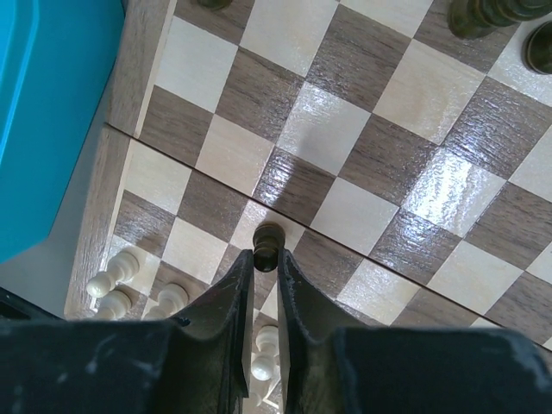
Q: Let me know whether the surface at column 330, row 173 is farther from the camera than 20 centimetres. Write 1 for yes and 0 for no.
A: 0
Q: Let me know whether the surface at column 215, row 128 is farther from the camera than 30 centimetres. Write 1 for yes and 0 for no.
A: 0
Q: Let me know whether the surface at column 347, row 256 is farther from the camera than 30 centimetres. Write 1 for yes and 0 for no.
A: 0
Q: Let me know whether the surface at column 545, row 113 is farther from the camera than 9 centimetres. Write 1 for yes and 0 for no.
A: 1
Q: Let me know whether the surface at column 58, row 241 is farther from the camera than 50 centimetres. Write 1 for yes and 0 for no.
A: 0
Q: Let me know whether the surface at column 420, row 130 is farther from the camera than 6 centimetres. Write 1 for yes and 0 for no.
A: 1
